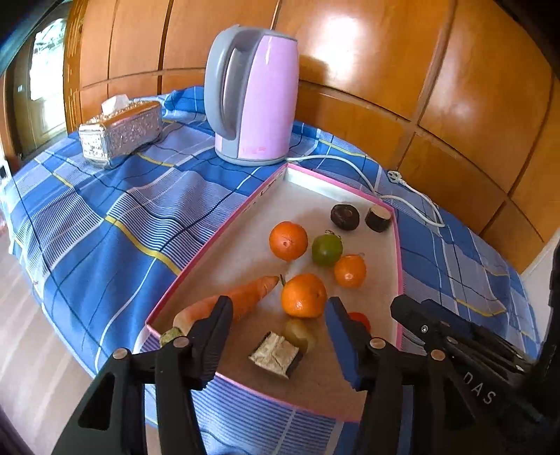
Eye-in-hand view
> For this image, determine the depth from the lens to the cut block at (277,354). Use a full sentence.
The camera sees the cut block at (277,354) at a depth of 5.1 inches.
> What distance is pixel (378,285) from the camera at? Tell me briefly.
The camera's distance to pixel (378,285) comes out to 8.9 inches.
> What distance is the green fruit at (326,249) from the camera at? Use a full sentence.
The z-distance from the camera to the green fruit at (326,249) is 8.5 inches.
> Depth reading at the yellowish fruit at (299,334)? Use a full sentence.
The yellowish fruit at (299,334) is at a depth of 5.8 inches.
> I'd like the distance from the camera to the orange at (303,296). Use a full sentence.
Judging by eye, the orange at (303,296) is 6.4 inches from the camera.
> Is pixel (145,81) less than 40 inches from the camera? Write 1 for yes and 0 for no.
1
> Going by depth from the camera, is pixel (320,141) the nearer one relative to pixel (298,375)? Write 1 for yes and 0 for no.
0
